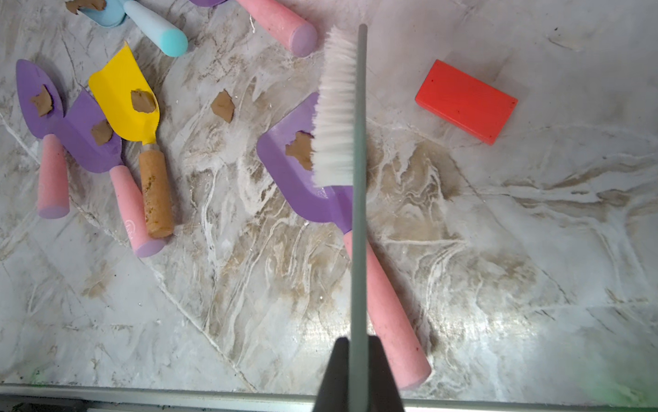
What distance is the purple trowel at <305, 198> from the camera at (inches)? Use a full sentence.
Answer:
The camera's distance to the purple trowel at <305, 198> comes out to 10 in.
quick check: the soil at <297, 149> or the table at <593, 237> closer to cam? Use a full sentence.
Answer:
The soil at <297, 149> and the table at <593, 237> differ in depth, and the closer of them is the table.
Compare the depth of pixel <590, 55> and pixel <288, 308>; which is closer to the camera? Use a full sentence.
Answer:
Pixel <590, 55> and pixel <288, 308> differ in depth, and the closer of them is pixel <590, 55>.
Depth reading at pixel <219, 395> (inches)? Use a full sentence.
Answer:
From where the picture was taken, pixel <219, 395> is about 12 in away.
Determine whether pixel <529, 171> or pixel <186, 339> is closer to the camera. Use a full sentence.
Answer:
Between pixel <529, 171> and pixel <186, 339>, the one more in the foreground is pixel <529, 171>.
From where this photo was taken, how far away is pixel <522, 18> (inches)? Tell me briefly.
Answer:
The depth of pixel <522, 18> is 7 in.
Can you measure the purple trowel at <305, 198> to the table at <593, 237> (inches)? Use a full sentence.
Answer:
The straight-line distance between the purple trowel at <305, 198> and the table at <593, 237> is 8 in.
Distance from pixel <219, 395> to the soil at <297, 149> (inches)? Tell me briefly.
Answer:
From the soil at <297, 149> to pixel <219, 395> it is 9 in.
